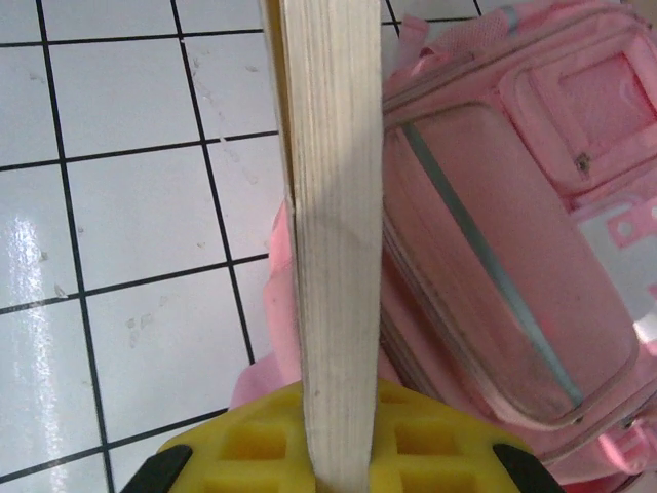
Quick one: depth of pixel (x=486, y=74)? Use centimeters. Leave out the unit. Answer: 32.0
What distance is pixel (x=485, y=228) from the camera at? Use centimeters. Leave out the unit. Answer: 27.8
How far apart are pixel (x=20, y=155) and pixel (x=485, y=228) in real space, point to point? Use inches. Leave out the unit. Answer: 13.0
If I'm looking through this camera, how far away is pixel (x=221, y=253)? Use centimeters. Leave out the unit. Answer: 29.9
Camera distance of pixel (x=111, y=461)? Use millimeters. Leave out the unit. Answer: 252
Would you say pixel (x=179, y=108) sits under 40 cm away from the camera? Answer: yes
